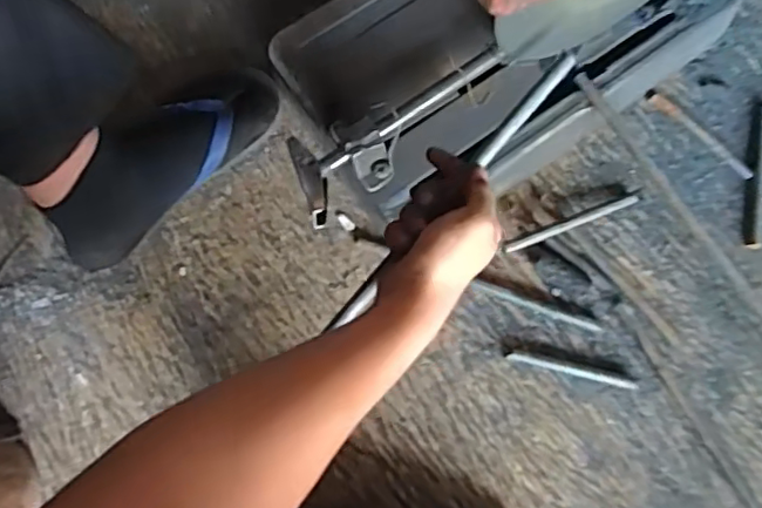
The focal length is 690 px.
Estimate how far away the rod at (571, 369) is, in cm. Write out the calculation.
Opposite edges: (505, 353), (638, 385)
Physical span ≈ 13.0 cm
Span in the image = √((638 - 505)² + (385 - 353)²) = 137 px
Distance from the camera = focal length · physical span / span in the image = 690 · 13.0 / 137 = 65.5 cm
